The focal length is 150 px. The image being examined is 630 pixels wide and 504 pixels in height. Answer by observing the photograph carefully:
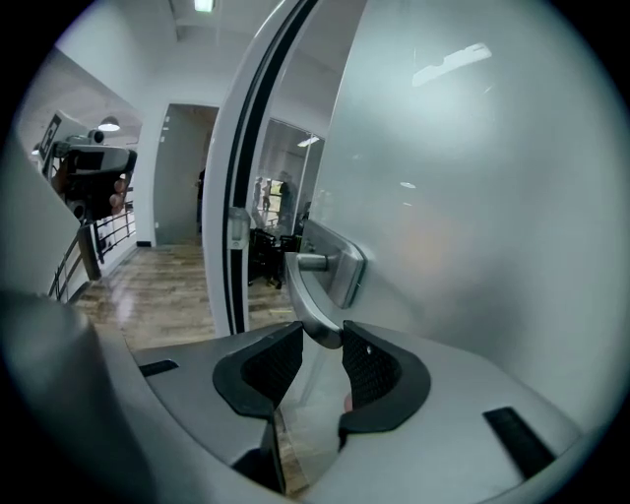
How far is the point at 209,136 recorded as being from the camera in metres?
1.556

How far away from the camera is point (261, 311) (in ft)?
3.822
